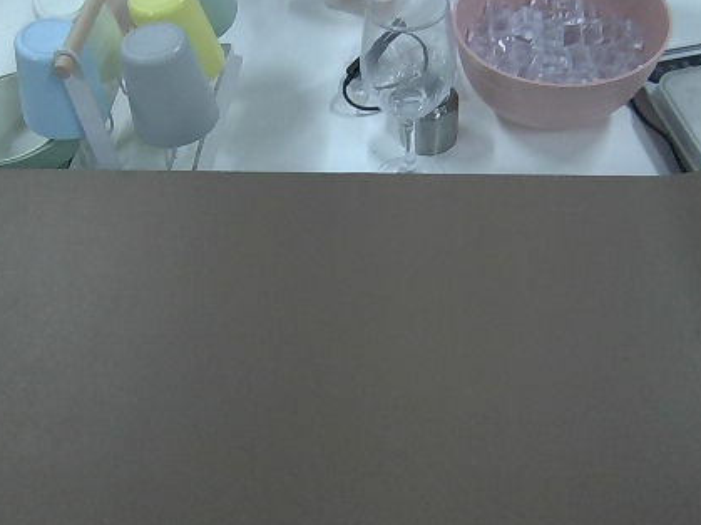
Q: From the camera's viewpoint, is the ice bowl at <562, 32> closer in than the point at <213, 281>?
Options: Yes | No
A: No
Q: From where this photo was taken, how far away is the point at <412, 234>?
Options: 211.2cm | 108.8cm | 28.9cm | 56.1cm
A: 56.1cm
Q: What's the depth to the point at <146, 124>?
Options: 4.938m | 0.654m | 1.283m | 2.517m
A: 0.654m
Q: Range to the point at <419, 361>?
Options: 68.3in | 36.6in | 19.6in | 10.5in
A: 19.6in
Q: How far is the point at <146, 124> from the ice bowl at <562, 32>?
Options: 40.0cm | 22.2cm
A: 40.0cm
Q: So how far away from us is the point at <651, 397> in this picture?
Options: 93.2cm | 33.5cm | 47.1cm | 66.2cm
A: 47.1cm
